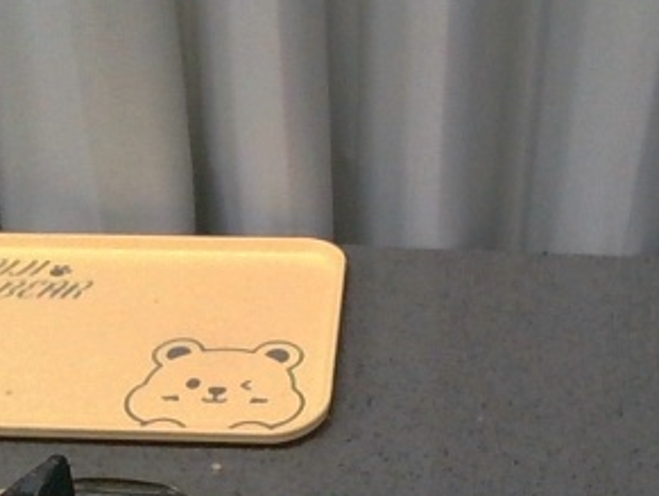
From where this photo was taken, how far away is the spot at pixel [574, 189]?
roughly 69.9 cm
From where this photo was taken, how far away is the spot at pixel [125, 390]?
roughly 55.9 cm
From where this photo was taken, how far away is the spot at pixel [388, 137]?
roughly 70.8 cm
